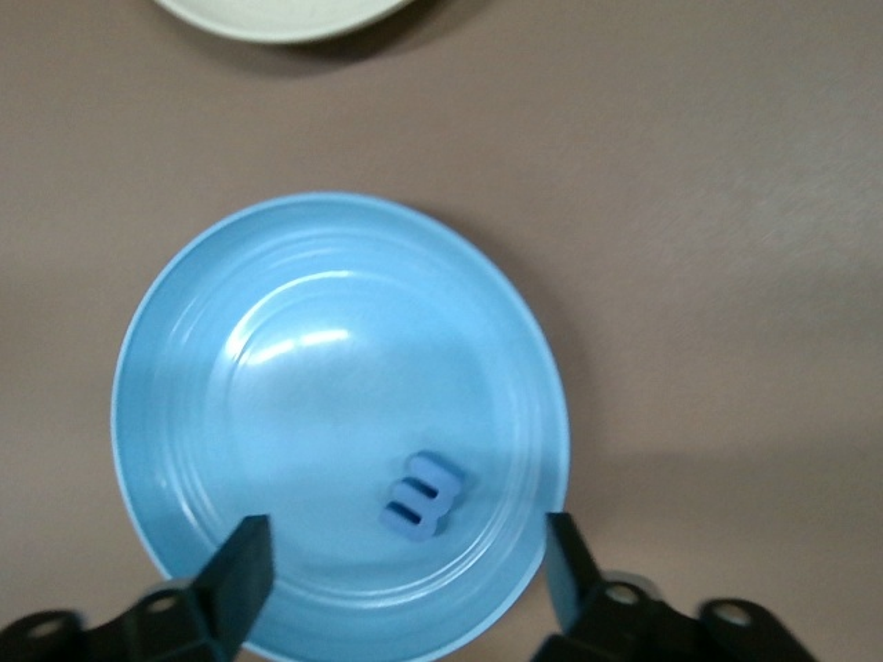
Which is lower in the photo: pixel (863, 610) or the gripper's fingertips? pixel (863, 610)
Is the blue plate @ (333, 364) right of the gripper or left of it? left
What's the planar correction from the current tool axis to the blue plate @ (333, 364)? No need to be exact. 0.04 m to the left / 0.04 m up
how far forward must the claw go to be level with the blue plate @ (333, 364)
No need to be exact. 0.08 m
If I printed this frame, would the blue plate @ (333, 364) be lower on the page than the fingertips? no
